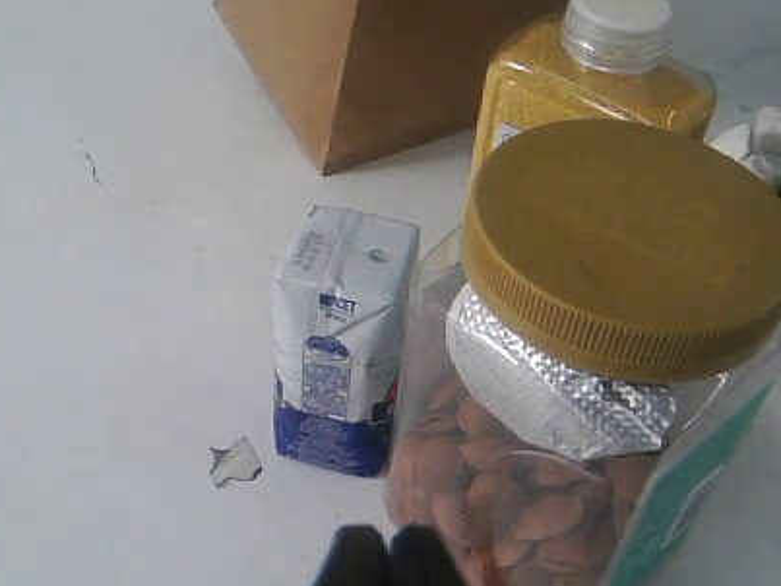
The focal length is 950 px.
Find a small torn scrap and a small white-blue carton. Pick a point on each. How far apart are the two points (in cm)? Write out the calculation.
Small torn scrap: at (227, 464), depth: about 38.2 cm
Small white-blue carton: at (342, 334), depth: about 32.7 cm
Difference in the image plane: about 7.0 cm
Depth difference = 38.2 - 32.7 = 5.5 cm
Total distance = sqrt(difference in the image plane^2 + depth difference^2) = sqrt(7.0^2 + 5.5^2) = 8.9 cm
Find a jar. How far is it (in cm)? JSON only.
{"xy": [611, 365], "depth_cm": 24.4}
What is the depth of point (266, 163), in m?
0.523
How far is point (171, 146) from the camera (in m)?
0.528
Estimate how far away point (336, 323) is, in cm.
32.4
